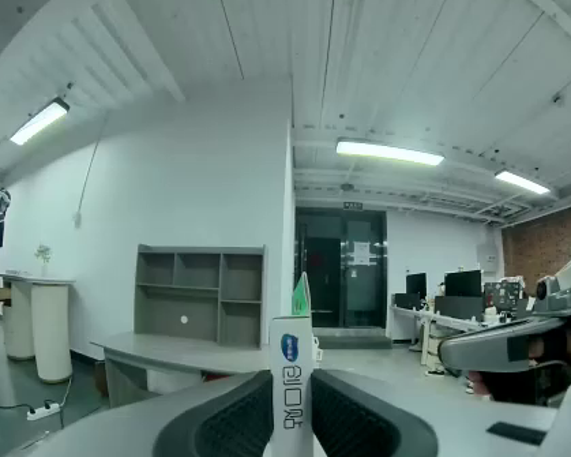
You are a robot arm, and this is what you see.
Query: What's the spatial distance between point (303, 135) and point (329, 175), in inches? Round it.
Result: 33 inches
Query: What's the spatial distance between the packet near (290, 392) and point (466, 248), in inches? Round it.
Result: 218 inches
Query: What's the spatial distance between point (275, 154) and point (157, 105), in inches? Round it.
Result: 52 inches
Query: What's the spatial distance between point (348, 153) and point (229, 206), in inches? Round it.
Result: 55 inches
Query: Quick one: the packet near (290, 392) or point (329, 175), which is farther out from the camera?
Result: point (329, 175)
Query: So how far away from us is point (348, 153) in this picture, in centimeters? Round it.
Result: 209 centimeters
